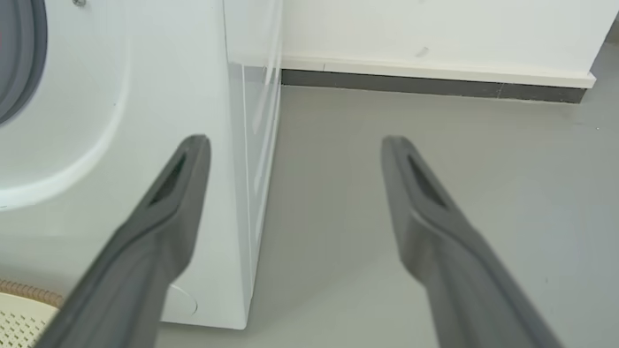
Compute the norm of the vector from the spot at x=170, y=271 to the spot at x=494, y=230. (in millimetres) Answer in a sentence.
In the real scene, the spot at x=170, y=271 and the spot at x=494, y=230 are separated by 745 mm, point to point.

Quick one: depth of the spot at x=141, y=64 in millimetres? Answer in a sentence.
Seen from the camera, the spot at x=141, y=64 lies at a depth of 289 mm.

Where along the depth axis is the spot at x=545, y=268, counting from the camera in millimetres? Answer in a sentence.
From the viewpoint of this photo, the spot at x=545, y=268 is 701 mm away.

How far is the spot at x=494, y=230 from where the picture was taken in millimetres? Answer in a sentence.
The camera is separated from the spot at x=494, y=230 by 748 mm.

